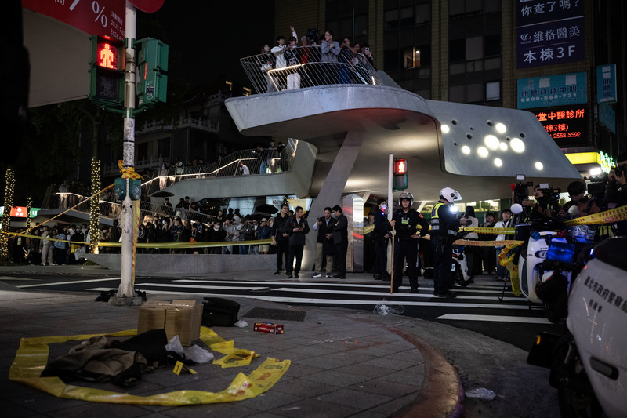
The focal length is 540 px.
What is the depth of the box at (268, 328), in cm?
471.3
